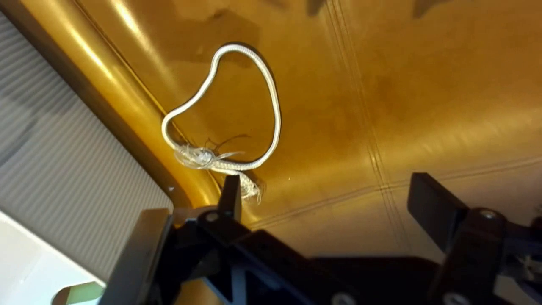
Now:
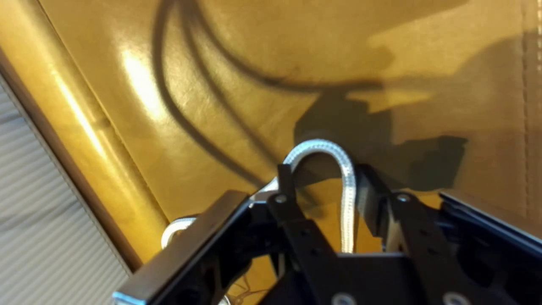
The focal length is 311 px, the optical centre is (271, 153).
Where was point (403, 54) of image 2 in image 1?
out of view
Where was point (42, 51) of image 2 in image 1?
[69, 21]
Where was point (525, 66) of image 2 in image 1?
out of view
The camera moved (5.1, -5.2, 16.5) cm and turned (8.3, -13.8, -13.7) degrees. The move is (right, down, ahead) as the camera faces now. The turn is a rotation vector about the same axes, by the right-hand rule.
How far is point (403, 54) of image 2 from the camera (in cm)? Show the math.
Match in image 1: out of view, so can't triangulate
Depth by eye ≈ 13.3 cm
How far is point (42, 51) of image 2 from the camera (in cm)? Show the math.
Match in image 1: (69, 21)
Lens distortion: small
Corrected for the turn = (69, 21) rotated by (-8.3, 13.8, 13.7) degrees = (195, 53)
Disparity in x = 195 - 42 = 153 px
Pixels from centre = 195 - 271 = -76 px
Depth = (focal length · move right - pixels from centre · move ahead) / disparity = (311 · 5.1 - (-76) · 16.5) / 153 = (1586.1 - (-1254)) / 153 = 2840.1 / 153 = 18.6 cm
